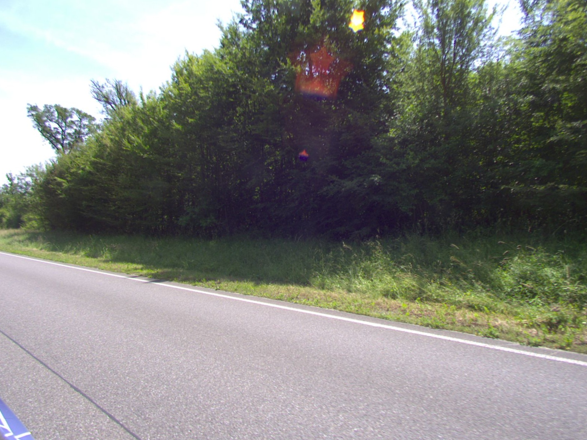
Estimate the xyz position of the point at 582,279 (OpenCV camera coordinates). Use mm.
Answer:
(5580, 1122, 7285)

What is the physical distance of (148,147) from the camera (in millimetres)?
23196

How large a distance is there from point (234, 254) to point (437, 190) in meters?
8.10

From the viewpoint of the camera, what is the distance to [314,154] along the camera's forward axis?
14.8 meters

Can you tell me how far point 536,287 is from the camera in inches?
285

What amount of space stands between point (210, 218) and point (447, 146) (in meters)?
13.7

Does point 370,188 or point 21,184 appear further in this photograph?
point 21,184

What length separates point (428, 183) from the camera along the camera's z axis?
11.7 meters

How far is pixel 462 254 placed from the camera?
33.6 ft

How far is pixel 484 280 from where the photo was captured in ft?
26.9

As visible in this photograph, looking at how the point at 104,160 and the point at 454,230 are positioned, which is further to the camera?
the point at 104,160

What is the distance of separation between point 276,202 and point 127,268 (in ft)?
23.5

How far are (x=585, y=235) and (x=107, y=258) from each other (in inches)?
715

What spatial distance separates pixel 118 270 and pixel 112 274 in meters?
1.20

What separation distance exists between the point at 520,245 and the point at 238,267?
8.17m

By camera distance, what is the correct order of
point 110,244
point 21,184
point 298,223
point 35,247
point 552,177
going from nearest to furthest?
point 552,177 < point 298,223 < point 110,244 < point 35,247 < point 21,184

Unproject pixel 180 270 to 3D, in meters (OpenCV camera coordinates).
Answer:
(-4.10, 1.76, 13.36)

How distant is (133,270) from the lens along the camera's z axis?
12558 millimetres

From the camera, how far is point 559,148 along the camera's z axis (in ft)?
34.1

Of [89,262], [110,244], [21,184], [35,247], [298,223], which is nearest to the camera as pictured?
[89,262]

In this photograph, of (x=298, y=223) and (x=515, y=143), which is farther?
(x=298, y=223)

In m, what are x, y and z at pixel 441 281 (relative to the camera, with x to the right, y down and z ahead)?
(3.41, 1.38, 8.61)

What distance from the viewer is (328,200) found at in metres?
15.1
